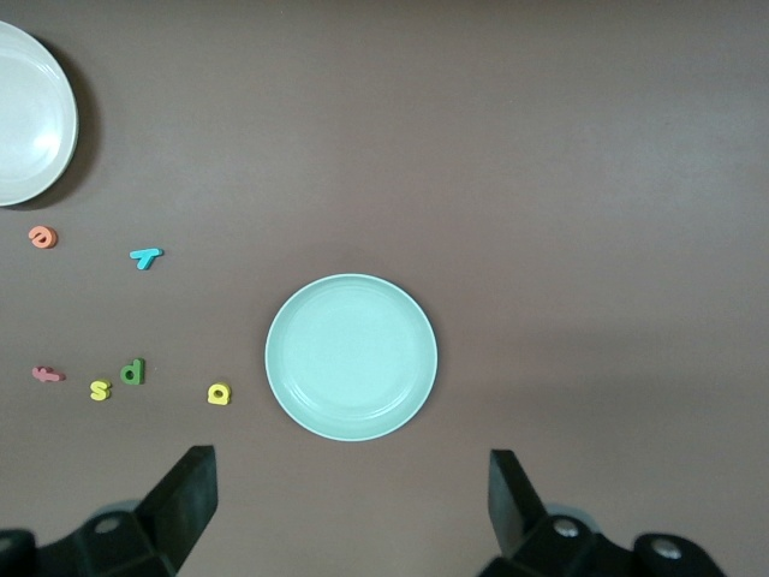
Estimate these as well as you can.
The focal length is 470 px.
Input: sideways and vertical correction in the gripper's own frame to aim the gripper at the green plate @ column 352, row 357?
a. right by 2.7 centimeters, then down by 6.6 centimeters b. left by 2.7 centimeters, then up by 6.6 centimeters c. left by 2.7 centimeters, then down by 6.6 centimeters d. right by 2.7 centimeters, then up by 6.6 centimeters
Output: c.
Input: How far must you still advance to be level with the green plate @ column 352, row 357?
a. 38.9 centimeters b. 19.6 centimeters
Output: a.
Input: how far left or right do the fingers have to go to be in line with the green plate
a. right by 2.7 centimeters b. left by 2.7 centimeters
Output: b.
